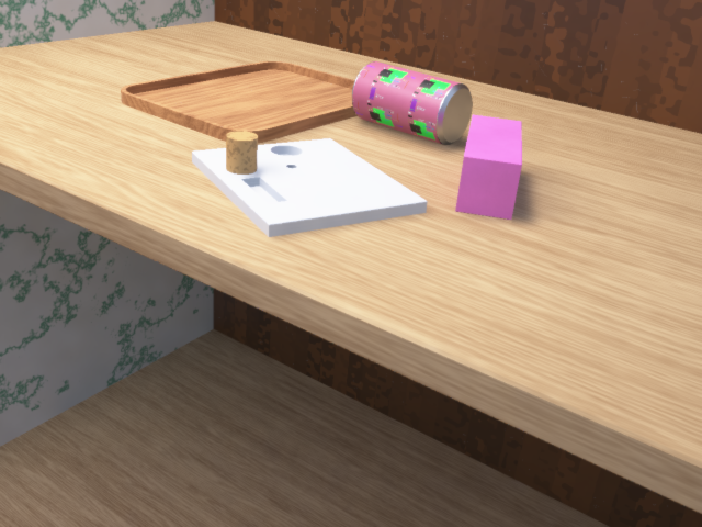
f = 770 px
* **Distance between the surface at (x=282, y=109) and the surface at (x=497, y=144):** 12.0 inches
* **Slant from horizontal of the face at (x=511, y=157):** 1 deg
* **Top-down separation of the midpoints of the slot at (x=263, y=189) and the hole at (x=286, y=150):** 4.1 inches
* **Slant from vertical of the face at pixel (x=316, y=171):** 90 deg
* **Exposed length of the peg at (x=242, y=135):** 1.2 inches
